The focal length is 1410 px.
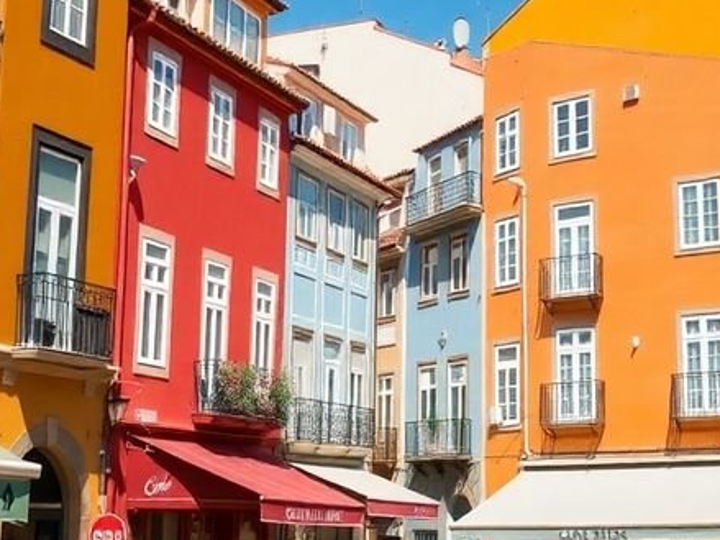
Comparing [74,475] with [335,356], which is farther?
[335,356]

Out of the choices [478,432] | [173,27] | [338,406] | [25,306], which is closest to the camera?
[25,306]

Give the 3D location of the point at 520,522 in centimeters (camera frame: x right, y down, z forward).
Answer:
(307, 481, 2691)

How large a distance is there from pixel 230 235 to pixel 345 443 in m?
5.56

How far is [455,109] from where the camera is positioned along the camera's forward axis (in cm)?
4320

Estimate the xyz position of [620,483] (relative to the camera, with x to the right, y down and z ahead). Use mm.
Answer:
(5324, 4357, 28666)

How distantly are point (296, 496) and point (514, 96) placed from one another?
1503 cm

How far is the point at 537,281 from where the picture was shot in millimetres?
31927

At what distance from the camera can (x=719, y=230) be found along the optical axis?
1160 inches

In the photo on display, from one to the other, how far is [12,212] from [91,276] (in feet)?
5.89

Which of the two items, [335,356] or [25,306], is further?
[335,356]

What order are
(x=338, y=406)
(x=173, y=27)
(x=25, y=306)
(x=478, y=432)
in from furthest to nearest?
(x=478, y=432), (x=338, y=406), (x=173, y=27), (x=25, y=306)

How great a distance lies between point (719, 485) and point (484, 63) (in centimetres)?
1237

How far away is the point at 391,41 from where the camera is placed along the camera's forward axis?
4488cm

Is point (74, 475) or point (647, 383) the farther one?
point (647, 383)

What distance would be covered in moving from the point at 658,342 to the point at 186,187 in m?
12.2

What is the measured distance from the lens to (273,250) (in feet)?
82.0

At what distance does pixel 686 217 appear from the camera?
29.9 metres

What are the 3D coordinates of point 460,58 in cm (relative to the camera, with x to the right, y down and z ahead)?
(318, -673, 4462)

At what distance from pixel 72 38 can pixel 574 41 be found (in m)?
17.0

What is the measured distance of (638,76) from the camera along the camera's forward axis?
3089 cm

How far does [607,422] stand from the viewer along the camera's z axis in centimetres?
3023

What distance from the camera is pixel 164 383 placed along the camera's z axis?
2121 centimetres
